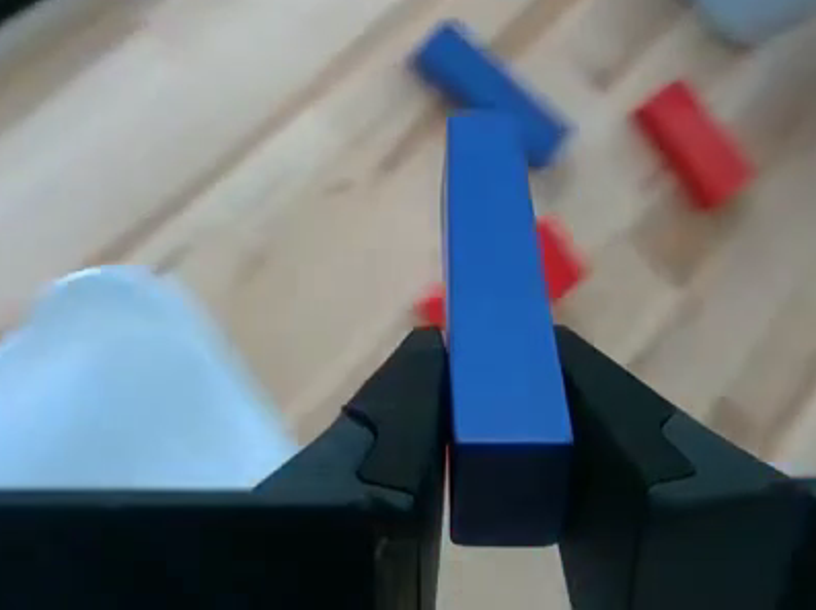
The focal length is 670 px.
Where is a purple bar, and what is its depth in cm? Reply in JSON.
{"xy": [496, 261], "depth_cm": 9.9}
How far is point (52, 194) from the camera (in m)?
0.242
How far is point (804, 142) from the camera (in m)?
0.364
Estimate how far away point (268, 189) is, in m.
0.267
